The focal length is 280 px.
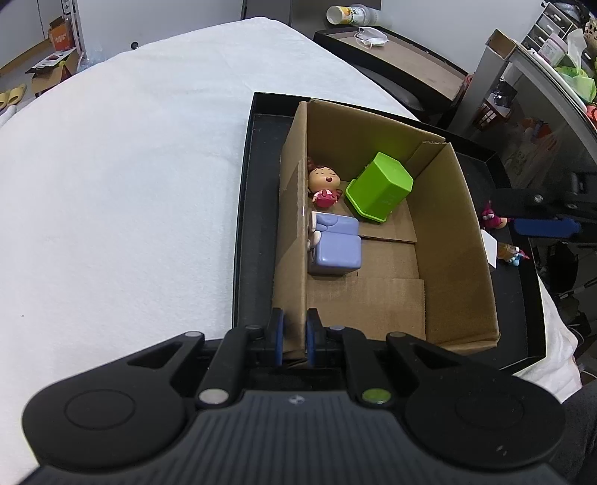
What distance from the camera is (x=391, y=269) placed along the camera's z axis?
0.251 m

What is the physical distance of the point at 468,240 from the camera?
0.621ft

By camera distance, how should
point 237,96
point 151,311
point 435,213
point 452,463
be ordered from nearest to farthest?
point 452,463
point 151,311
point 435,213
point 237,96

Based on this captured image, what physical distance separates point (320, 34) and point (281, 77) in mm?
235

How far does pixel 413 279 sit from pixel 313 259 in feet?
0.355

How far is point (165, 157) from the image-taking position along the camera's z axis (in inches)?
10.36

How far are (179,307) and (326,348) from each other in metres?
0.153

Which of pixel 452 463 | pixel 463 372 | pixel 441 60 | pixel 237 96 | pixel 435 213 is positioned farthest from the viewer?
pixel 441 60

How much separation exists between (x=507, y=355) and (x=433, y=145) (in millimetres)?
266

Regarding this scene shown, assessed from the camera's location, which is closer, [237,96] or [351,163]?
[351,163]

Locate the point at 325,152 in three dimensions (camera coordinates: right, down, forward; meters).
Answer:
(0.027, -0.088, 0.241)

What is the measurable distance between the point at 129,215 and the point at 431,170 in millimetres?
294

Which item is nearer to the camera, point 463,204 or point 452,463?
point 452,463

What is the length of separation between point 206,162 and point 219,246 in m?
0.098

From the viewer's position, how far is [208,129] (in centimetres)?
29.1

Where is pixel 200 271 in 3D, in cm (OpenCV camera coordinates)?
(-7.9, 1.8, 22.1)

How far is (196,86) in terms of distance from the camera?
12.79 inches

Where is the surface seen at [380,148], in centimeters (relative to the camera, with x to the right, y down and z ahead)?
(7.8, -9.2, 23.5)

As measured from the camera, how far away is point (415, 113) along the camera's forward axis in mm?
460

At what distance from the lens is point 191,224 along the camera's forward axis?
23.7cm

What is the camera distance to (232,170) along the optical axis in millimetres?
272

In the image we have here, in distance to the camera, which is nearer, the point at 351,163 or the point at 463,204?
the point at 463,204

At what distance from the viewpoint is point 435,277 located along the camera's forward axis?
228mm
